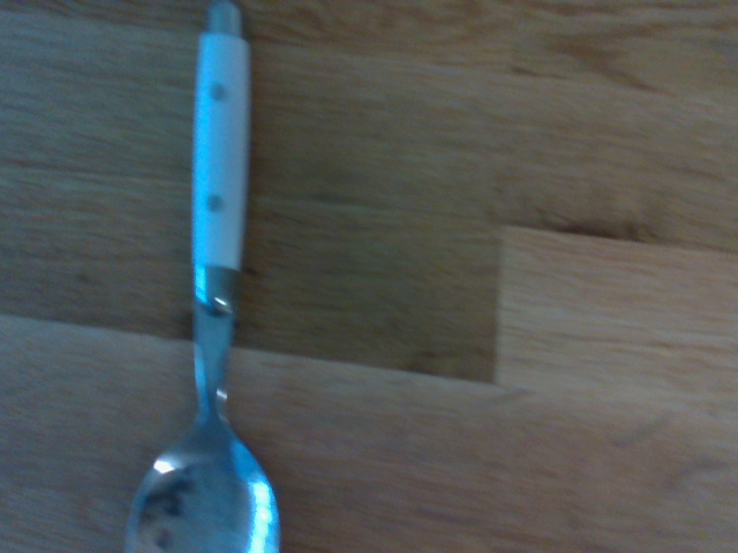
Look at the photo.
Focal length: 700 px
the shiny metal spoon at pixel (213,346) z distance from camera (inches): 8.8
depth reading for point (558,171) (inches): 9.2
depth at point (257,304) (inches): 9.1
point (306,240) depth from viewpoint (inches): 9.2
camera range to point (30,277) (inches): 9.2
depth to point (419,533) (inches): 8.7
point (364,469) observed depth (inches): 8.8
